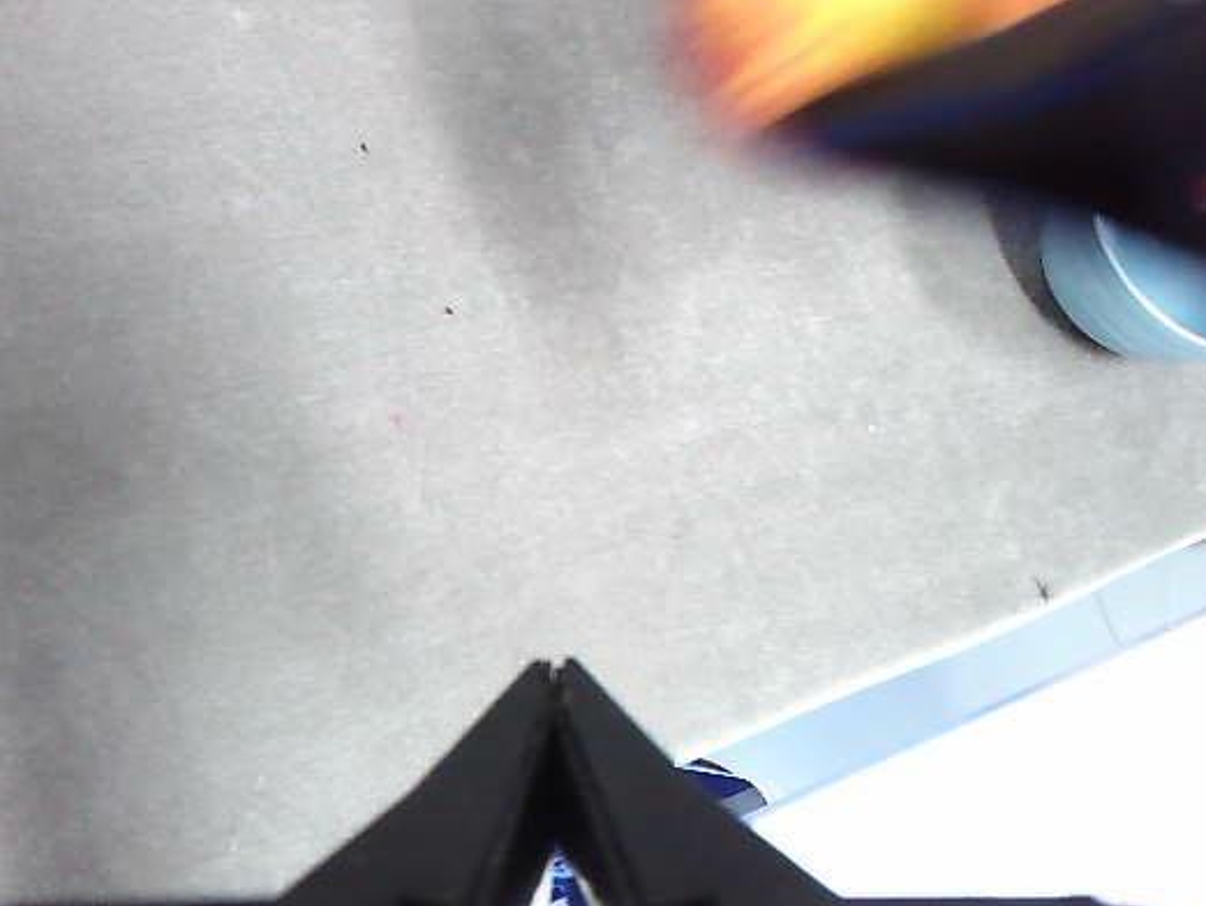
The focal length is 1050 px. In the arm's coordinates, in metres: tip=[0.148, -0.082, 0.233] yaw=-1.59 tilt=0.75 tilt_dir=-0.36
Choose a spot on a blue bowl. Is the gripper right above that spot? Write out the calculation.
Blue bowl: pixel (1140, 294)
Where the gripper would land: (341, 814)
Gap right in the picture ≈ 0.311 m
Gap up in the picture ≈ 0.206 m
Picture right, in the arm's axes = (cos(yaw), sin(yaw)) = (cos(-1.59), sin(-1.59)) = (-0.019, -1.000)
Picture up, in the arm's axes = (-sin(yaw), cos(yaw)) = (1.000, -0.019)
Move = gap right · picture right + gap up · picture up = 0.311 · (-0.019, -1.000) + 0.206 · (1.000, -0.019) = (0.200, -0.315) m
Goal = tip + move = (0.148, -0.082) + (0.200, -0.315) = (0.348, -0.397) m
Distance to move = √(0.200² + (-0.315)²) = 0.373 m
Lined up (within 0.02 m)? 0.373 ≥ 0.02, so no
